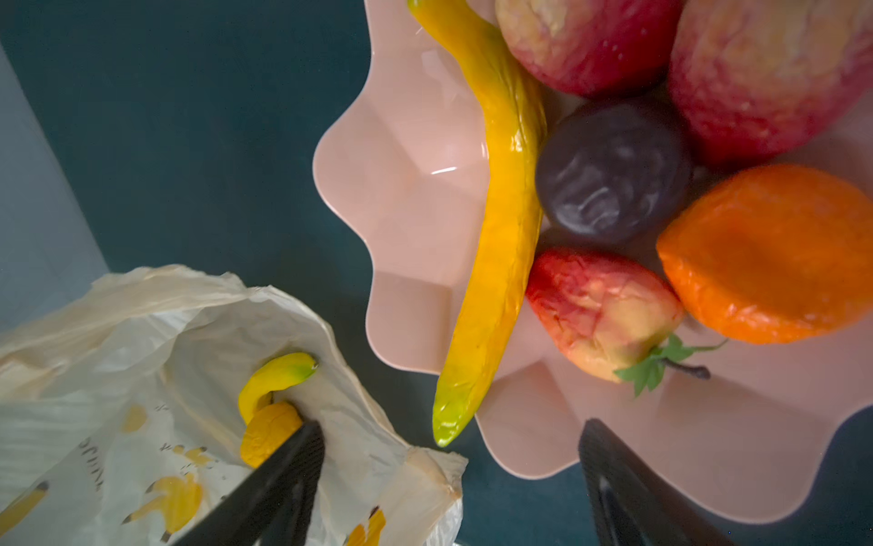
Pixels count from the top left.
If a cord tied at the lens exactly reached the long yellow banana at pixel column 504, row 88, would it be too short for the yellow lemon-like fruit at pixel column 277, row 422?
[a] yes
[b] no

a

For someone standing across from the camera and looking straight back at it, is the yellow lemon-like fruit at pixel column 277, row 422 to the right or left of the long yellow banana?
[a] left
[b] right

b

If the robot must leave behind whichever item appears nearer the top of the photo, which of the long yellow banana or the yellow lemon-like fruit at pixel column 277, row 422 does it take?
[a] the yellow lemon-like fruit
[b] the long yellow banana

a

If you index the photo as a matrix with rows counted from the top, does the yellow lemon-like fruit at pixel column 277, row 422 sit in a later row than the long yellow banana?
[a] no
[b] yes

b

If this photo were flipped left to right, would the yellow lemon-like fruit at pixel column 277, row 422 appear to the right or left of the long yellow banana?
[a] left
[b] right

b

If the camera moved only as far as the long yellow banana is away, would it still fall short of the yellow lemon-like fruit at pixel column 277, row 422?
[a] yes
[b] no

a

